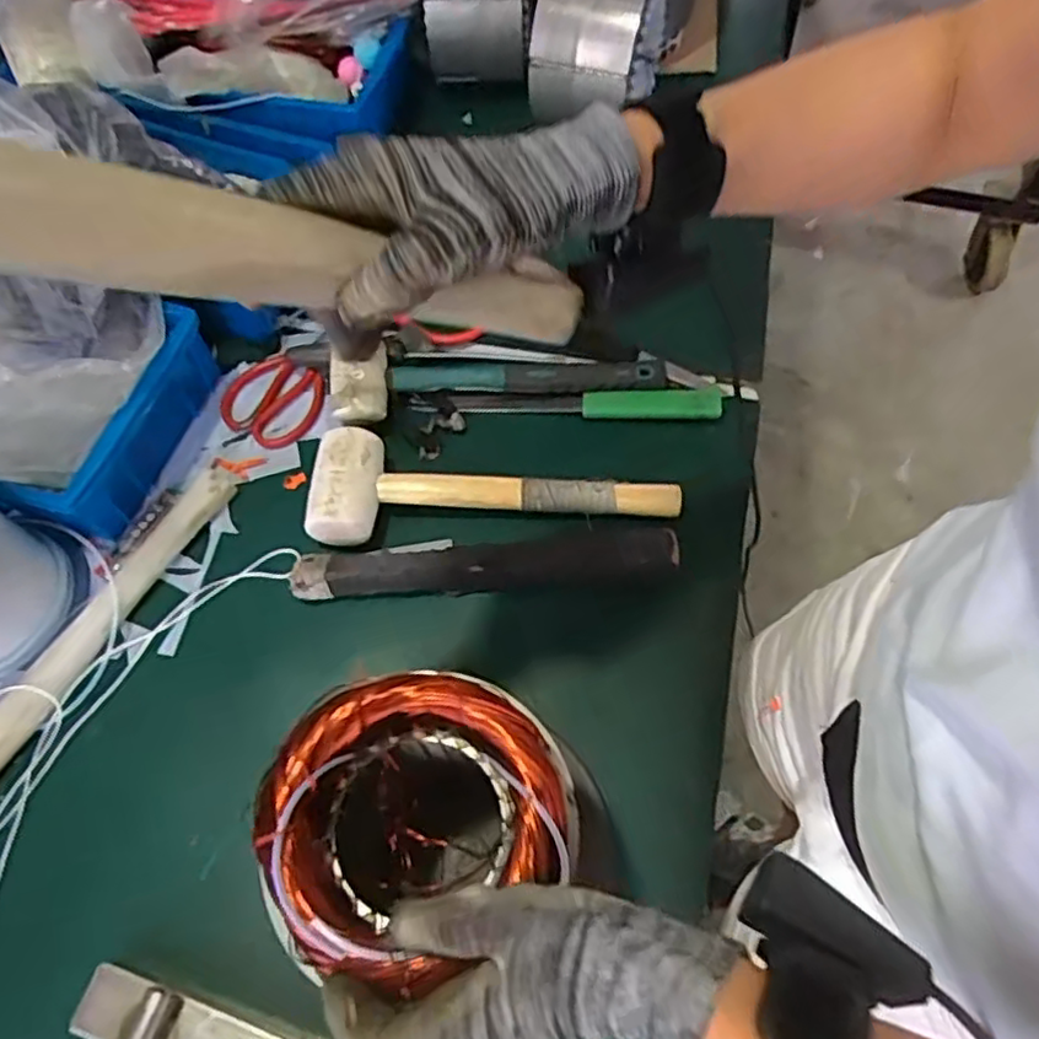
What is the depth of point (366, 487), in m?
0.58
